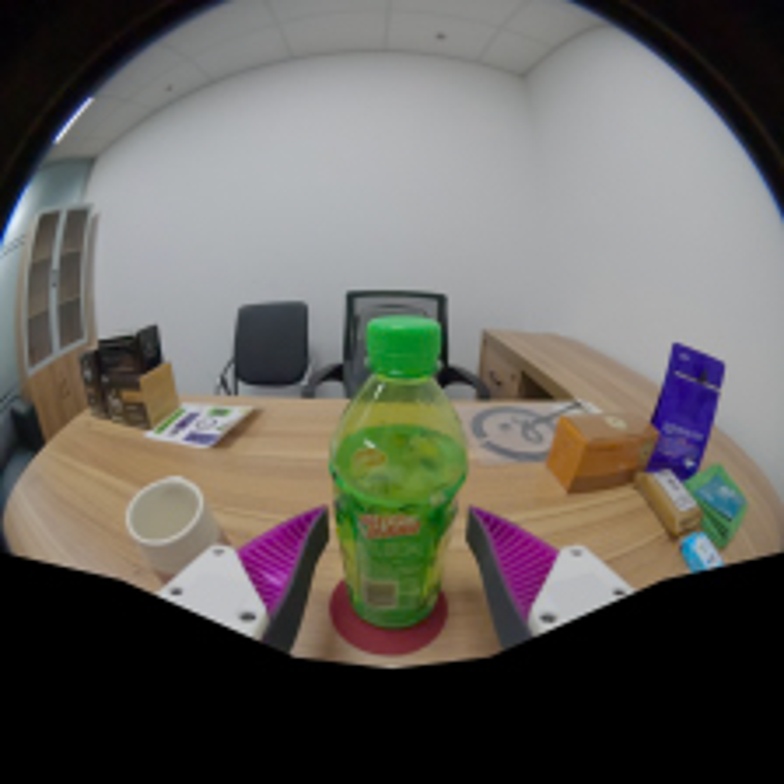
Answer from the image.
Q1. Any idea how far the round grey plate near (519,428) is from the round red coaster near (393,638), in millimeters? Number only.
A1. 379

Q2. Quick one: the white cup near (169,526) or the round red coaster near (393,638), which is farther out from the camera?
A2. white cup

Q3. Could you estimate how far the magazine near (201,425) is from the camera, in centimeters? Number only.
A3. 42.9

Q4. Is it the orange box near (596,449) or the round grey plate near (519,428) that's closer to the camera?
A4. orange box

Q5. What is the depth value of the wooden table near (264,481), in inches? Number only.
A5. 12.8

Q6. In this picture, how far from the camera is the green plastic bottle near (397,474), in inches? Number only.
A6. 4.3

